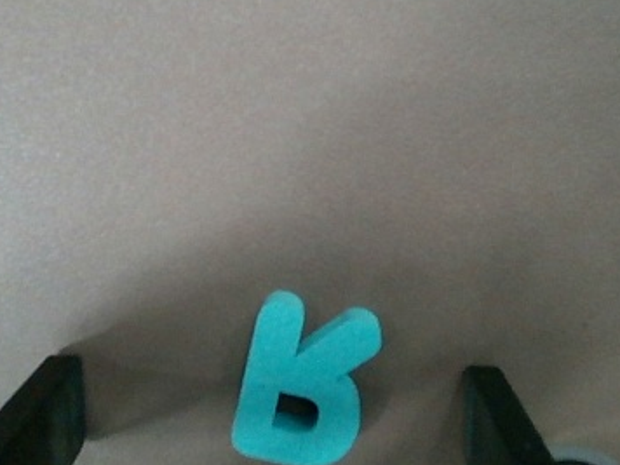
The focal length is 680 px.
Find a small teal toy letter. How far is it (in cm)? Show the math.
Location: (296, 420)
Opposite edges: (246, 369), (357, 394)
Size in pixels = sqrt((357 - 246)^2 + (394 - 369)^2) = 114 px
Real size ≈ 2.2 cm
Distance from the camera = focal length * real size / size in pixels = 680 * 2.2 / 114 = 13.1 cm
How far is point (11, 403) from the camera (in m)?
0.127
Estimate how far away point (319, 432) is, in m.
0.135
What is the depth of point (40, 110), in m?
0.138
